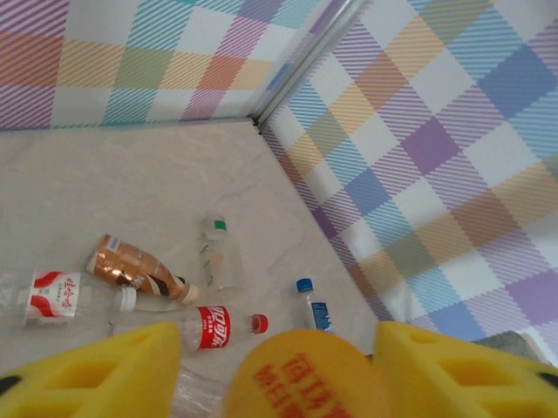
Estimate the distance between the camera and the spot at pixel (518, 227).
(1) 62.5 cm
(2) 31.9 cm
1
Estimate the distance between the camera and the spot at pixel (21, 348).
(1) 4.8 cm
(2) 9.8 cm
(3) 19.8 cm
(4) 40.0 cm
4
Estimate the distance between the camera and the spot at pixel (499, 117).
(1) 60.6 cm
(2) 36.0 cm
1
Estimate the distance between the camera and the spot at pixel (348, 183).
(1) 55.9 cm
(2) 83.5 cm
2
